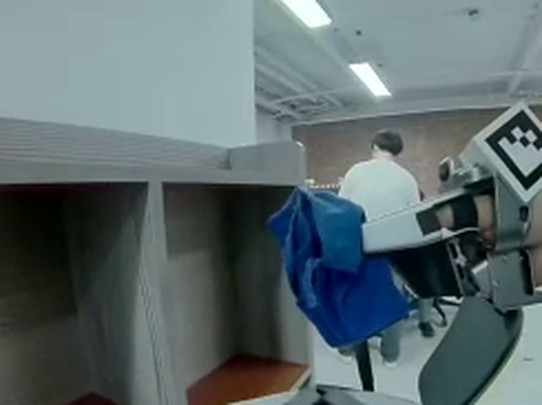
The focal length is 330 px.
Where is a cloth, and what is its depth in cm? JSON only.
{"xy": [332, 262], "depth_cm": 22.8}
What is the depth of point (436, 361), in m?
1.072
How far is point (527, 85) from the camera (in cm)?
398.7
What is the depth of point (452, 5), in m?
2.596
